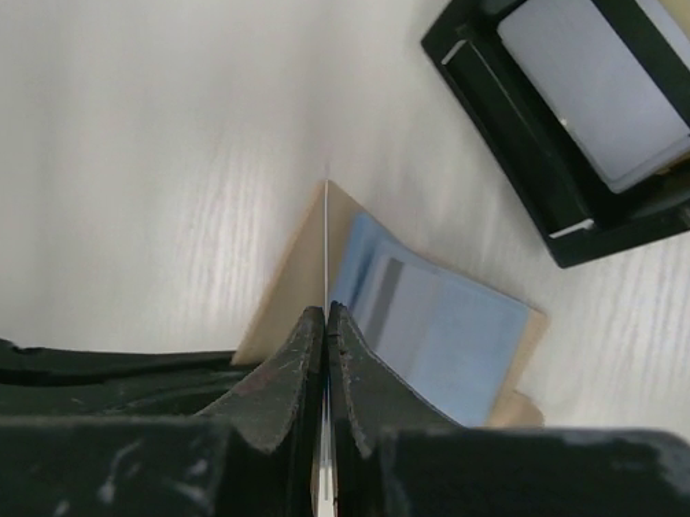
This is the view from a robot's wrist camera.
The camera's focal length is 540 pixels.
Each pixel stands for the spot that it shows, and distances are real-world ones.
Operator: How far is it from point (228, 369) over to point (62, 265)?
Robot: 0.202 m
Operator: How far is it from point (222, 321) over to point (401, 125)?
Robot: 0.147 m
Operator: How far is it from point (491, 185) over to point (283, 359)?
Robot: 0.191 m
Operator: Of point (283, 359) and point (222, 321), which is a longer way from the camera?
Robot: point (222, 321)
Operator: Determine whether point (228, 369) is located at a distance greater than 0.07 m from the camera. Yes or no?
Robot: yes
